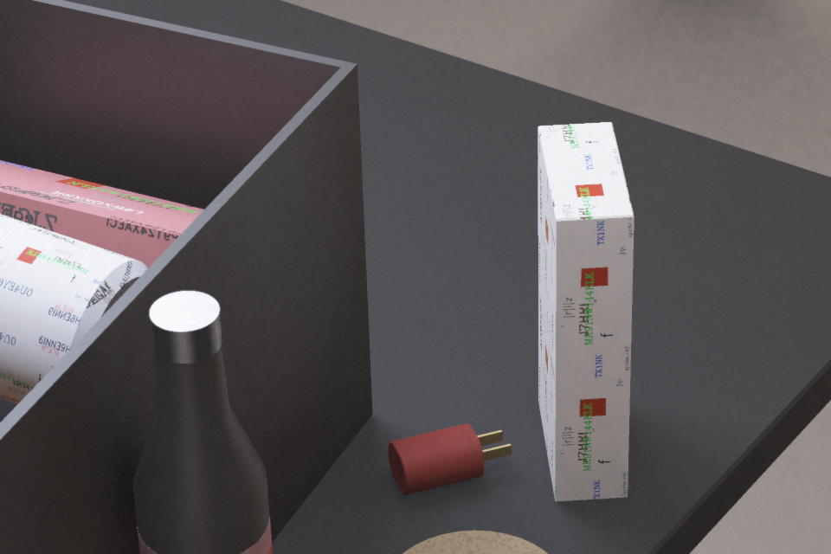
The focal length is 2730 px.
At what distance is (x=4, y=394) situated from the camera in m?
1.264

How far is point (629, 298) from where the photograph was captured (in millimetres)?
1351

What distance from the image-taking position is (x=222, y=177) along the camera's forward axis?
1435mm

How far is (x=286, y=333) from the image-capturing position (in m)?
1.359

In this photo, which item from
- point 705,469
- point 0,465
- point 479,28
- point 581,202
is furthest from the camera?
point 479,28

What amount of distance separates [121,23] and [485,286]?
295mm

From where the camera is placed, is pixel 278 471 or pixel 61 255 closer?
pixel 61 255

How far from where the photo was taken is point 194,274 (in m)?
1.249

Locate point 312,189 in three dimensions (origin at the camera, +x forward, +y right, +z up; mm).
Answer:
(1348, -51, 43)

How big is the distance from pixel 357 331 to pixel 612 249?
0.172 m

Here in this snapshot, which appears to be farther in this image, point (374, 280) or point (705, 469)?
point (374, 280)

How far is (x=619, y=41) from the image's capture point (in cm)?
367.9

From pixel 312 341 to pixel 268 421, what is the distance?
52mm

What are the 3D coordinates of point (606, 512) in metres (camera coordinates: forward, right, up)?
(1.415, 0.099, -0.122)

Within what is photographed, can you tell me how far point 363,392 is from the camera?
4.819ft

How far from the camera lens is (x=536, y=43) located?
12.078ft

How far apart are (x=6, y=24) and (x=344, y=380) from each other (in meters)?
0.260
